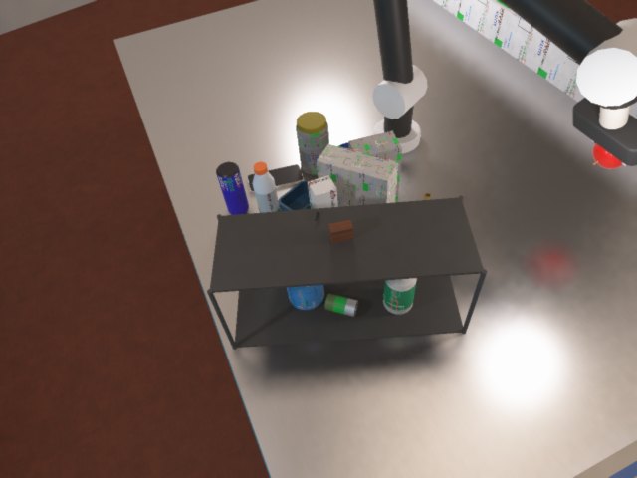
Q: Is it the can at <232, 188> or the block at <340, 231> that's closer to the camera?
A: The block is in front.
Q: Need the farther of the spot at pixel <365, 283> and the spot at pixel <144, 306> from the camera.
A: The spot at pixel <144, 306> is further away.
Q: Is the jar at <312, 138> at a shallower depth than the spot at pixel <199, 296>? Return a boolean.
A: true
